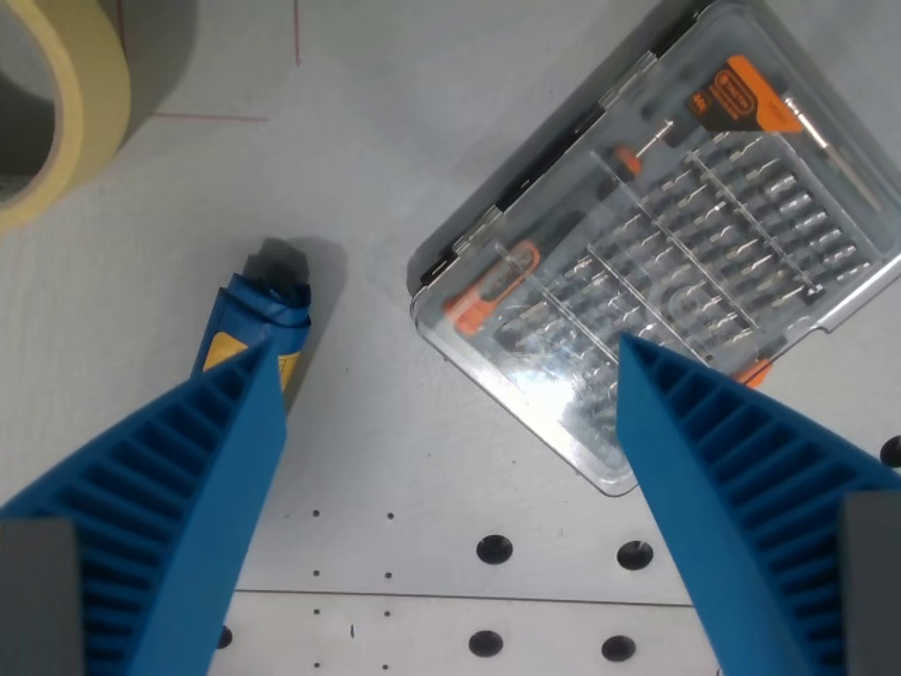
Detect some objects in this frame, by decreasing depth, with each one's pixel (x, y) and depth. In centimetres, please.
screwdriver bit set case: [717, 204], 33.4 cm
yellow masking tape roll: [83, 54], 28.5 cm

